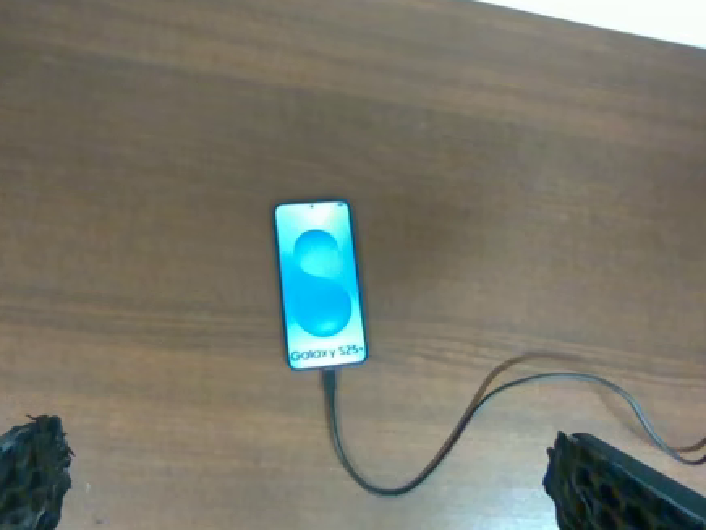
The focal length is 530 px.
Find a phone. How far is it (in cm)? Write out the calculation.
Pixel: (323, 312)
Endpoints: (311, 204), (328, 366)
Apparent size = √((328 − 311)² + (366 − 204)²) = 163 px
Real size ≈ 15.7 cm
Depth = focal length × real size / apparent size = 530 × 15.7 / 163 = 51.0 cm
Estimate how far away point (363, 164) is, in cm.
54.0
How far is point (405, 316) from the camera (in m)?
0.518
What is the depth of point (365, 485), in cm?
48.0
